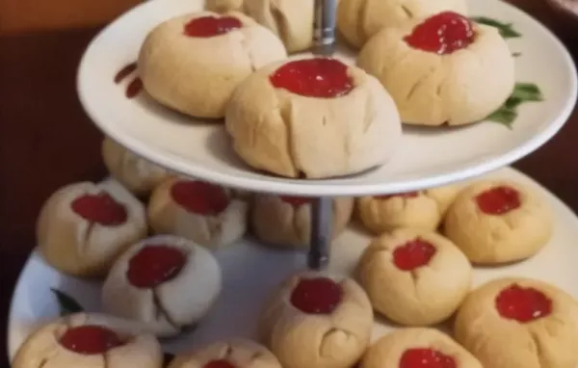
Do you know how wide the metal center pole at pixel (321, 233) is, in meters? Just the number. 0.007
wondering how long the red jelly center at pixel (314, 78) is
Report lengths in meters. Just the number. 0.022
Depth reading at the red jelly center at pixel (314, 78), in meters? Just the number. 0.366
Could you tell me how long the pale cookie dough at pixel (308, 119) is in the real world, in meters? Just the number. 0.046
